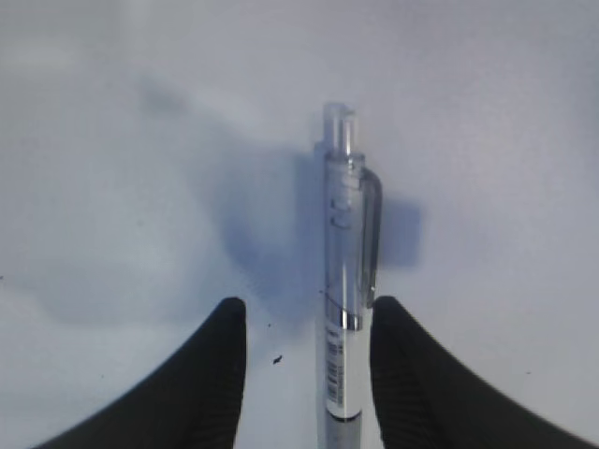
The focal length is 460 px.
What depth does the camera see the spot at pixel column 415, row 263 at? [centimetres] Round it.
About 13 centimetres.
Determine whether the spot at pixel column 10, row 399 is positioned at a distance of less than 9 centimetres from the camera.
Nope.
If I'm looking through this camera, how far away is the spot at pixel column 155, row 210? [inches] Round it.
About 5 inches.
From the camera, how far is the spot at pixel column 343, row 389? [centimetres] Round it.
About 14 centimetres.
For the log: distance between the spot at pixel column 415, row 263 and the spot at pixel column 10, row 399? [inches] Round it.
About 5 inches.
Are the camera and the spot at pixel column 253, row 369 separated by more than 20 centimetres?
Nope.
